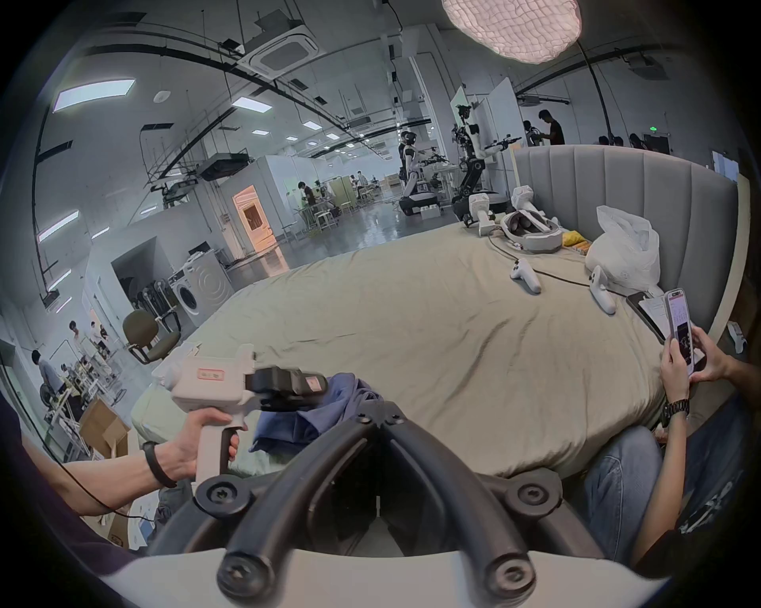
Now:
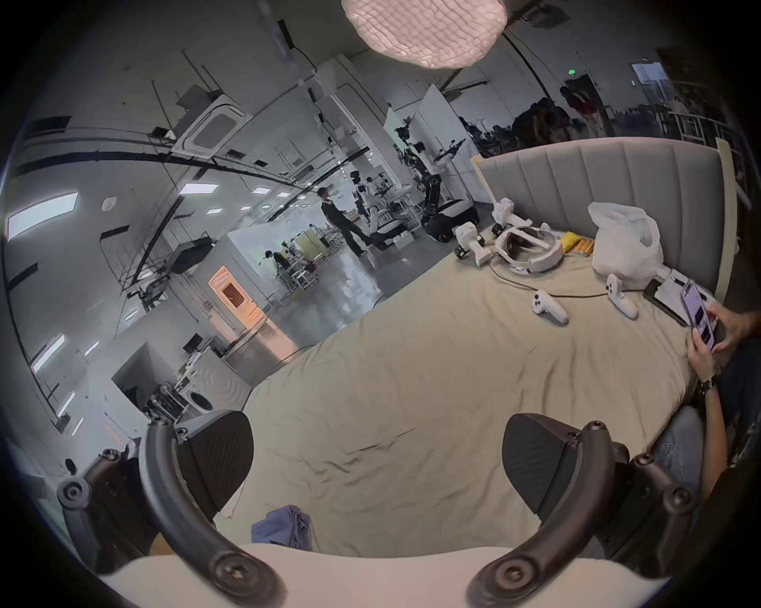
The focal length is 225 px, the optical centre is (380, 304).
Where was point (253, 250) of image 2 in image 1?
[286, 179]
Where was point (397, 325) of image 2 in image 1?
[384, 260]
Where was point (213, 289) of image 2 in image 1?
[235, 206]
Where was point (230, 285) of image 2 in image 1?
[252, 207]
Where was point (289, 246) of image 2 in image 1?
[321, 185]
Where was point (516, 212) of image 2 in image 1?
[533, 202]
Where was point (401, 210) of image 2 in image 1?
[440, 188]
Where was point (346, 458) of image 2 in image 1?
[285, 346]
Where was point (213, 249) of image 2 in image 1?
[247, 167]
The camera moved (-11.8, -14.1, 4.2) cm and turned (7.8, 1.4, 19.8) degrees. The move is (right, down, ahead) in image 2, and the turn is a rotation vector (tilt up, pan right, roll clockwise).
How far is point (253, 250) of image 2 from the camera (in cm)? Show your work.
In image 1: (286, 179)
Lens distortion: too large to triangulate
Depth by eye ≈ 669.2 cm
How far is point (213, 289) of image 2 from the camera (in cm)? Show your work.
In image 1: (235, 206)
Lens distortion: too large to triangulate
Depth by eye ≈ 645.4 cm
